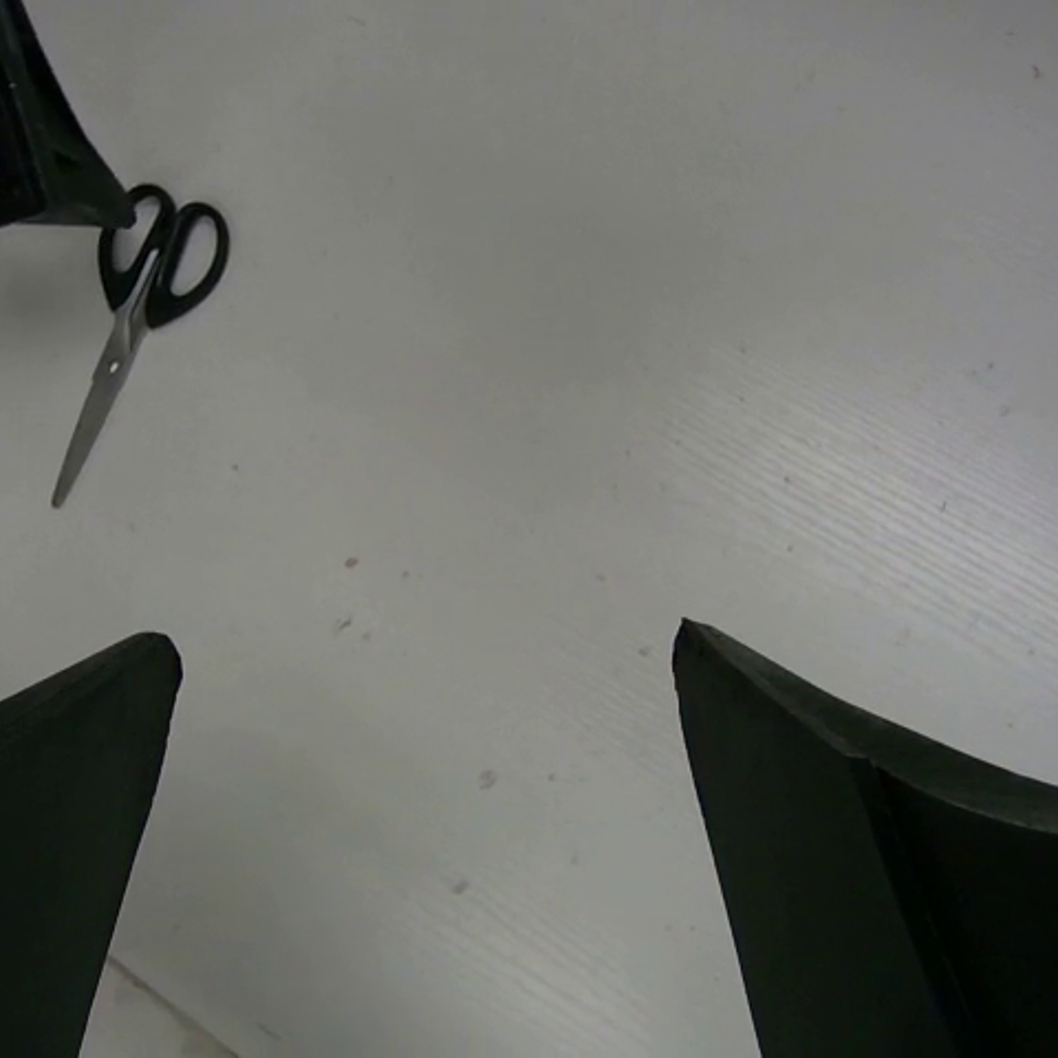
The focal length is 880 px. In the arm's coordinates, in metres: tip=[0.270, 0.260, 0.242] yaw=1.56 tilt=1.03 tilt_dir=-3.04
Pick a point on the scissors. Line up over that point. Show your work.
Scissors: pixel (137, 292)
Where the gripper would land: (535, 656)
Offset right in the picture ≈ -0.180 m
Offset up in the picture ≈ 0.169 m
Picture right, in the arm's axes = (cos(yaw), sin(yaw)) = (cos(1.56), sin(1.56)) = (0.011, 1.000)
Picture up, in the arm's axes = (-sin(yaw), cos(yaw)) = (-1.000, 0.011)
Move = offset right × picture right + offset up × picture up = -0.180 × (0.011, 1.000) + 0.169 × (-1.000, 0.011) = (-0.171, -0.178) m
New position = tip + move = (0.270, 0.260) + (-0.171, -0.178) = (0.099, 0.082) m
Distance to move = √((-0.171)² + (-0.178)²) = 0.247 m
Lined up before the move (within 0.02 m)? 0.247 ≥ 0.02, so no
